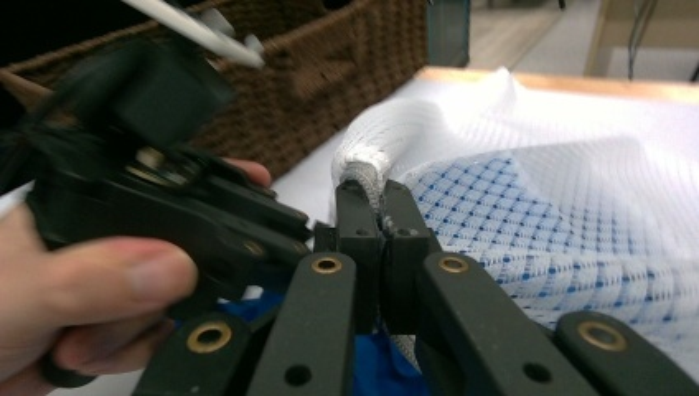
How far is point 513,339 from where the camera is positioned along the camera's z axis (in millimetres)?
65

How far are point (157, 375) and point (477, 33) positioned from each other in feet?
8.28

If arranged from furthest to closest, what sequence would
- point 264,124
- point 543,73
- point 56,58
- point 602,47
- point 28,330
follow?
point 543,73 → point 602,47 → point 56,58 → point 264,124 → point 28,330

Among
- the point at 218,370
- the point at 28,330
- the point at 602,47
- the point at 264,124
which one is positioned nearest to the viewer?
the point at 218,370

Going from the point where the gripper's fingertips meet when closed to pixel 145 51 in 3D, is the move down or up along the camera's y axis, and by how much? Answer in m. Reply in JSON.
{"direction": "up", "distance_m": 0.047}

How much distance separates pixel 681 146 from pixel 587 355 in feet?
0.97

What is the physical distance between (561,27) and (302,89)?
7.403ft

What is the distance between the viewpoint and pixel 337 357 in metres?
0.06

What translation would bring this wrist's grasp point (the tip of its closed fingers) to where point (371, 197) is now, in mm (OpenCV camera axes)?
(-1, -9, 13)

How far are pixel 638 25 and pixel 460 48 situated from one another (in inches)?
32.57

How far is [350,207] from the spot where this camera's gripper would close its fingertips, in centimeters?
1.1

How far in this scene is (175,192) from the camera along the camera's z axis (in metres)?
0.11

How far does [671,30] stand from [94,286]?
149.3 centimetres

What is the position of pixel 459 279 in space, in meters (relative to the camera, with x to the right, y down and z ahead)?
(0.026, 0.019, 0.083)

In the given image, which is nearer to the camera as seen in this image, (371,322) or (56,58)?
(371,322)

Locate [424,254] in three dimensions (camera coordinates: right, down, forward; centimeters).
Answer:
(2.1, 1.5, 9.8)

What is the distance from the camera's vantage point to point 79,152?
96 millimetres

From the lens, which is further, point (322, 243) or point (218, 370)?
point (322, 243)

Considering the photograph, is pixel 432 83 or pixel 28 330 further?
pixel 432 83

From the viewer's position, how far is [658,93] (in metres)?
0.33

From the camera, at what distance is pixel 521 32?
6.764 feet

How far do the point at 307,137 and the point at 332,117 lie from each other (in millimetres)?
36

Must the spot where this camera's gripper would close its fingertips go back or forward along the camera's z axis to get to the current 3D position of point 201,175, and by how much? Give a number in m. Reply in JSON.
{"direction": "forward", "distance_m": 0.034}

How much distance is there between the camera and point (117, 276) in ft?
0.27

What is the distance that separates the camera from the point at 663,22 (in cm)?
105.1

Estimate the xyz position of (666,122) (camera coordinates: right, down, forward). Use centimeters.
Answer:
(26.0, -6.2, 28.9)

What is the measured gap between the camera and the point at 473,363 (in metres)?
0.06
